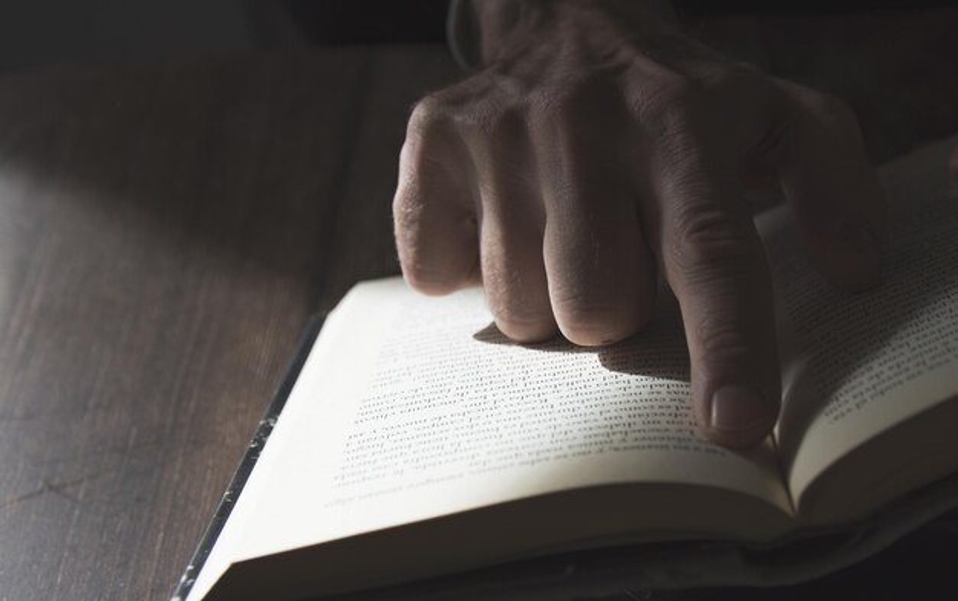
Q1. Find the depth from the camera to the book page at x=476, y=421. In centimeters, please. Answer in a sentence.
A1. The z-distance from the camera to the book page at x=476, y=421 is 39.6 centimeters.

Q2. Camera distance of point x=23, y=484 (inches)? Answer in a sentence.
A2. Point x=23, y=484 is at a depth of 18.0 inches.

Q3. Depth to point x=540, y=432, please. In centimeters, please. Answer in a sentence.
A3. From the viewpoint of this photo, point x=540, y=432 is 38.4 centimeters away.

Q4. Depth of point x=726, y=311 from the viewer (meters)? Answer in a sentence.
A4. From the lens, point x=726, y=311 is about 0.386 meters away.

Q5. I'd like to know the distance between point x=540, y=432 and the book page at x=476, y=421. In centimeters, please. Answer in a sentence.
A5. The book page at x=476, y=421 lies at a distance from point x=540, y=432 of about 1.9 centimeters.

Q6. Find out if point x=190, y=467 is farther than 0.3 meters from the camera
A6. Yes

